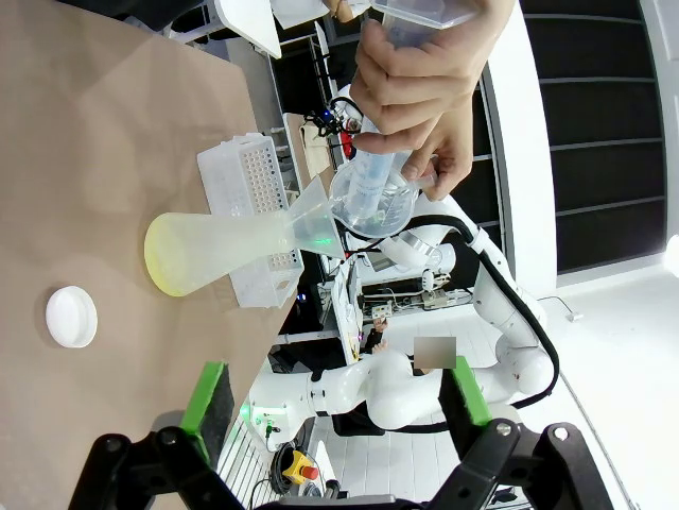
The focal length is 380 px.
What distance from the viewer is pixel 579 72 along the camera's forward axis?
11.657 feet

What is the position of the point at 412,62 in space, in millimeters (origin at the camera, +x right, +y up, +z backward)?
(43, 114, -196)

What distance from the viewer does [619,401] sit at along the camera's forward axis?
255.1cm

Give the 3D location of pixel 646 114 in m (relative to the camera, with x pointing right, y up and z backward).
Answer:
(4.017, 1.918, -3.554)

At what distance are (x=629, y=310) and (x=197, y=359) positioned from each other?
481.1 cm

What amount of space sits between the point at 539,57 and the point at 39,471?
16.209 feet

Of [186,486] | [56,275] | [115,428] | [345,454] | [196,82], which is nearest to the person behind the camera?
[186,486]

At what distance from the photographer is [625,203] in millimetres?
4047

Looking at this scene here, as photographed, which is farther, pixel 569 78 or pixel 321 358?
pixel 569 78

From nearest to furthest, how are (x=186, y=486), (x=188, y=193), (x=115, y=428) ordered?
1. (x=186, y=486)
2. (x=115, y=428)
3. (x=188, y=193)

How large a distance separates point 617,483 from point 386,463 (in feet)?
6.03

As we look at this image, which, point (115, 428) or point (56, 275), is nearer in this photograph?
point (56, 275)

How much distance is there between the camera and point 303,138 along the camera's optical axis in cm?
190.7

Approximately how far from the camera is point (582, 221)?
4.25m

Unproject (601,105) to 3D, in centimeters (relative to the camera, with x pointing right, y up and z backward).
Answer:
(322.6, 191.1, -364.6)

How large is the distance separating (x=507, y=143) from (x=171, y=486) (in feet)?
15.10

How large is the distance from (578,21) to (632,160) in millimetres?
1905

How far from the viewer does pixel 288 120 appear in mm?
1693

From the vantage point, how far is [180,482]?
7.9 cm

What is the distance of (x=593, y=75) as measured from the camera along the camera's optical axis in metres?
3.53

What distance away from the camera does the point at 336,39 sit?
4.03 m

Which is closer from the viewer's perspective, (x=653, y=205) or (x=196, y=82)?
(x=196, y=82)

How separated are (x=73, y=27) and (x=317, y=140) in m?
2.02
